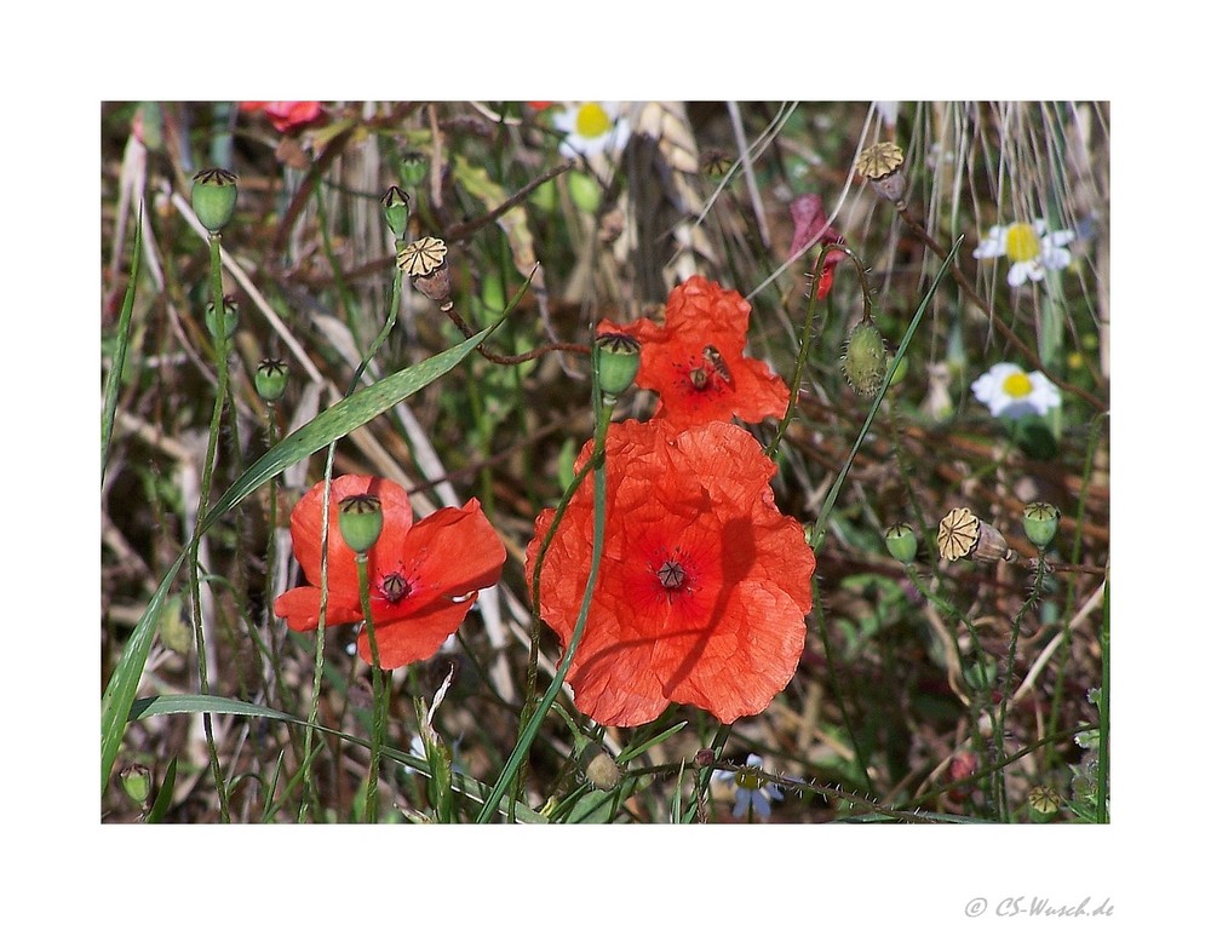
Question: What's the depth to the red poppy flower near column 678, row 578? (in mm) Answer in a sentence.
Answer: The estimated depth of the red poppy flower near column 678, row 578 from the camera is 445 mm.

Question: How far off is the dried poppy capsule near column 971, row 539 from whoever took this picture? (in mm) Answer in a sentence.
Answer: The camera is separated from the dried poppy capsule near column 971, row 539 by 465 mm.

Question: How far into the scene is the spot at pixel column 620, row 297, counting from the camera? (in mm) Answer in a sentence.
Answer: Seen from the camera, the spot at pixel column 620, row 297 lies at a depth of 645 mm.

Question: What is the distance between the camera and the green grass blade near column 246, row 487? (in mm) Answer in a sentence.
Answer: Relative to the camera, the green grass blade near column 246, row 487 sits at a depth of 427 mm.

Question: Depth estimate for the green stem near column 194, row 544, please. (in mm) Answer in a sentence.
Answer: Looking through the camera, the green stem near column 194, row 544 is about 432 mm away.

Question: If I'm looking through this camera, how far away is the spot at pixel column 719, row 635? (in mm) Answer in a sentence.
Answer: The spot at pixel column 719, row 635 lies at roughly 436 mm from the camera.

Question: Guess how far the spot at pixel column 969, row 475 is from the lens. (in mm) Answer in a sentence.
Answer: From where the picture was taken, the spot at pixel column 969, row 475 is about 637 mm away.

